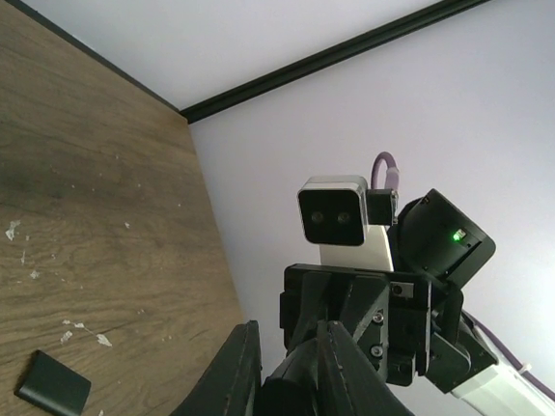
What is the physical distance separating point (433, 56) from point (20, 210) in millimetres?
808

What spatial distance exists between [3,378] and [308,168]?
65.8 cm

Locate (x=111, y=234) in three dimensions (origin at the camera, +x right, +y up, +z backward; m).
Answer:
(-0.212, -0.033, -0.485)

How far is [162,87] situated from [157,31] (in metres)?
0.17

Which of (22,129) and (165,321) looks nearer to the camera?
(22,129)

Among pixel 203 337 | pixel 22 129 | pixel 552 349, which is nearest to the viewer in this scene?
pixel 22 129

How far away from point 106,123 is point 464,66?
714mm

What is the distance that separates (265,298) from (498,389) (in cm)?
54.8

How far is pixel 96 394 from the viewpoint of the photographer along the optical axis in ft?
1.24

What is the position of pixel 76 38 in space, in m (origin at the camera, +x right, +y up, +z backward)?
(-0.315, 0.267, -0.594)

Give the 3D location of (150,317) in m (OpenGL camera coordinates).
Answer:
(-0.169, -0.145, -0.503)

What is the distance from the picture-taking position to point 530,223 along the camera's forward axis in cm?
73.3

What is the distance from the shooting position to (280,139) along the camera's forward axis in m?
0.87

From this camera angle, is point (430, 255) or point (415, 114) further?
point (415, 114)

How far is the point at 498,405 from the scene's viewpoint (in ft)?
1.14

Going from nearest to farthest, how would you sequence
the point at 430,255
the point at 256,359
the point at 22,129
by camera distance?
the point at 256,359 < the point at 430,255 < the point at 22,129

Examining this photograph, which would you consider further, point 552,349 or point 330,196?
point 552,349

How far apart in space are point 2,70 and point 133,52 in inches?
11.64

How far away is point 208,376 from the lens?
0.07m

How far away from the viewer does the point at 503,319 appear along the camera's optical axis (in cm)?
72.7

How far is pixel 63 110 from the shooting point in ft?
1.56

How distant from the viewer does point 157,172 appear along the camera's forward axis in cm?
65.9

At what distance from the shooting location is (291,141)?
86.6 centimetres
